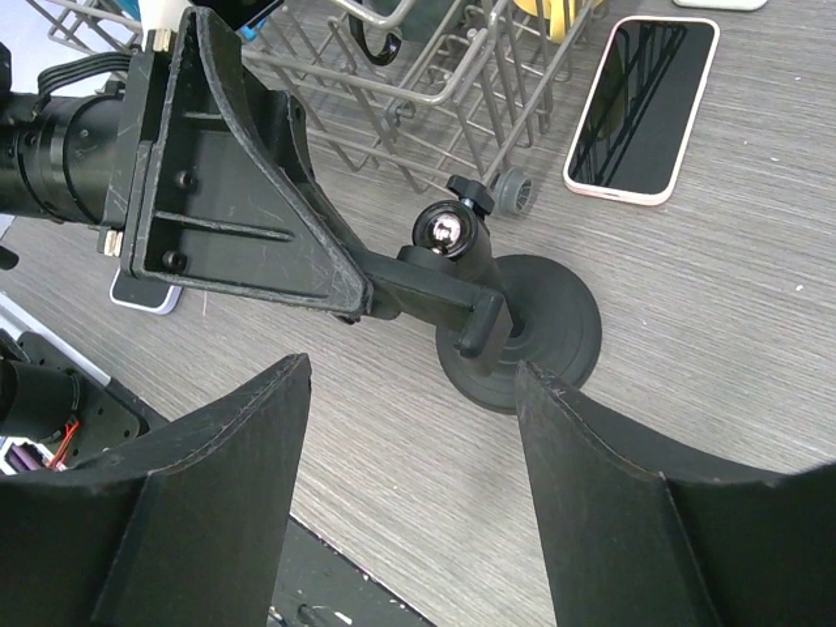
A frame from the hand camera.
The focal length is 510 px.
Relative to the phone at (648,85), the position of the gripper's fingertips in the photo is lower.
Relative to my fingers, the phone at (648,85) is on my right.
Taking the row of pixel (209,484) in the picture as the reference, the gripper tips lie above it.
